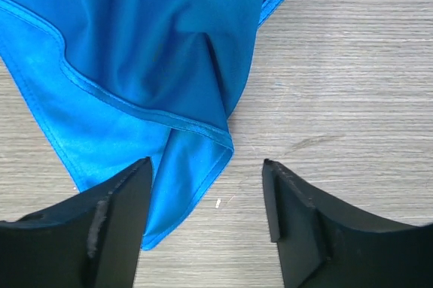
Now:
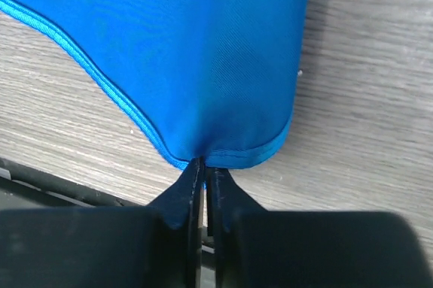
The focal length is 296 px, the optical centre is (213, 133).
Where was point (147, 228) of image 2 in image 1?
on the gripper
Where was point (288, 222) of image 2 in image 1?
on the gripper
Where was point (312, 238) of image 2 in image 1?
on the gripper
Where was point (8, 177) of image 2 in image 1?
out of view
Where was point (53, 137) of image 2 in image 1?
out of view
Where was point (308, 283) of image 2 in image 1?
on the gripper
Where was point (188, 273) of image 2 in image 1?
on the gripper
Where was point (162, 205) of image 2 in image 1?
on the gripper
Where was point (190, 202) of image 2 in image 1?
on the gripper
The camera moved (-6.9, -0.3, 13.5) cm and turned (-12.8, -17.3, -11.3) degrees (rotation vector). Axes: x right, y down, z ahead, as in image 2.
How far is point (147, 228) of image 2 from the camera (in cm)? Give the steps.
Match in image 1: it moves with the camera, so can't triangulate
Depth ≈ 4.1 cm
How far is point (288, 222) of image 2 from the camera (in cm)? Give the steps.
Match in image 1: it moves with the camera, so can't triangulate
Depth ≈ 3.3 cm
